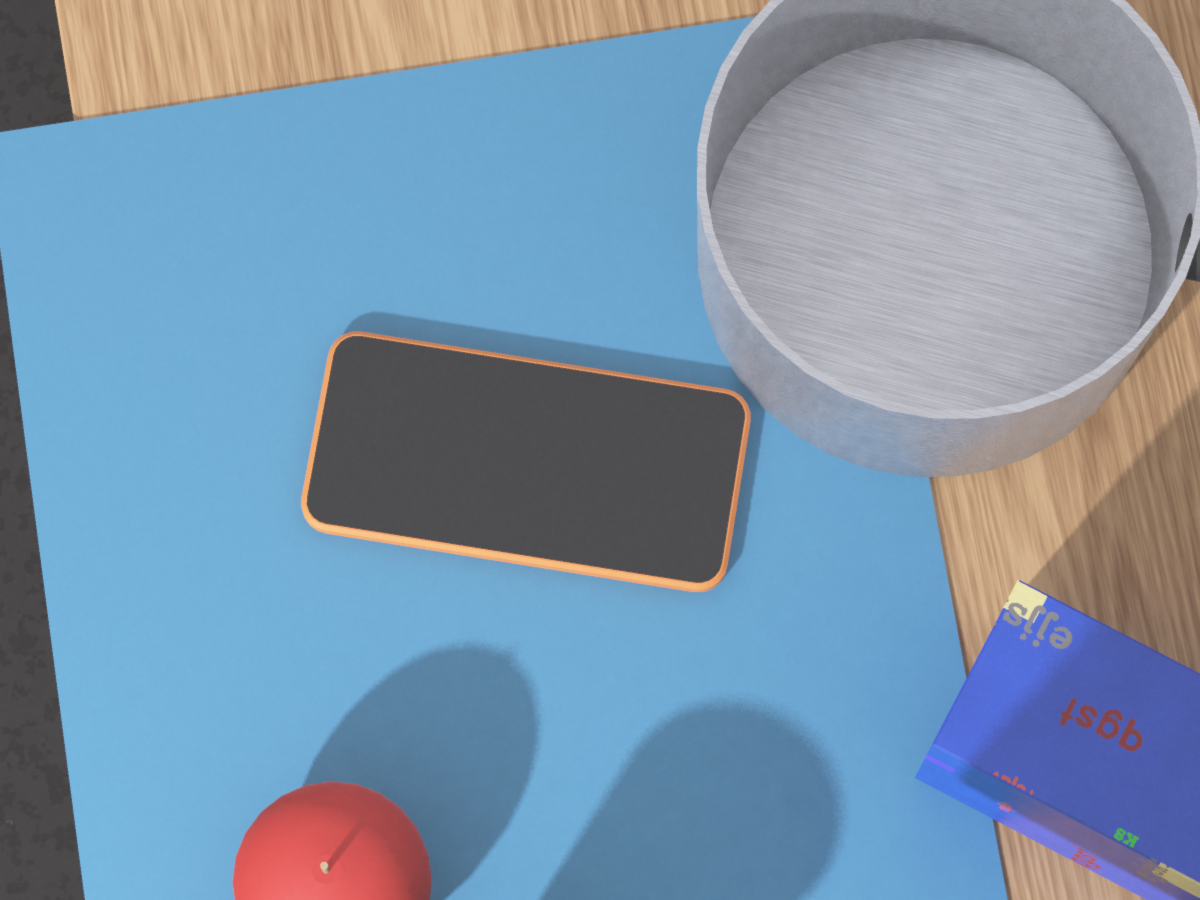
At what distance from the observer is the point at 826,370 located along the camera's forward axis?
53.48 inches

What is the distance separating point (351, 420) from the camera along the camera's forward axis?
4.429 ft

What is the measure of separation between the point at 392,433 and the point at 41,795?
659 millimetres

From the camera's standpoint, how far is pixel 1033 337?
4.466ft

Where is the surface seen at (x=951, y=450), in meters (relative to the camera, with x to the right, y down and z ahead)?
(0.120, 0.000, 1.310)

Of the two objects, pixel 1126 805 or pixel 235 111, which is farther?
pixel 235 111

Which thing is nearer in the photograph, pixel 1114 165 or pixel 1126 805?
pixel 1126 805

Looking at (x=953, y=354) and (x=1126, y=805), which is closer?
(x=1126, y=805)

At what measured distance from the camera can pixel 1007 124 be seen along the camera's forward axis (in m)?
1.38

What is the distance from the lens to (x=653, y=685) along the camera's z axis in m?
1.34

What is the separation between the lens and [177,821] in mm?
1325

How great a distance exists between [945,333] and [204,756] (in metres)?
0.30

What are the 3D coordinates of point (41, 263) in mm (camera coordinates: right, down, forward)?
(-199, -67, 1372)

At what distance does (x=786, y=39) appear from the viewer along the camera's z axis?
1335mm

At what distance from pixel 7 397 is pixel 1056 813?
2.886 feet

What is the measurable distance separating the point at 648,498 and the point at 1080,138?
0.672ft

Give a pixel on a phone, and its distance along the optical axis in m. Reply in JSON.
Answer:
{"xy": [526, 461], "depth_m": 1.346}

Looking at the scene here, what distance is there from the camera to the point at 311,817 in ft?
4.16
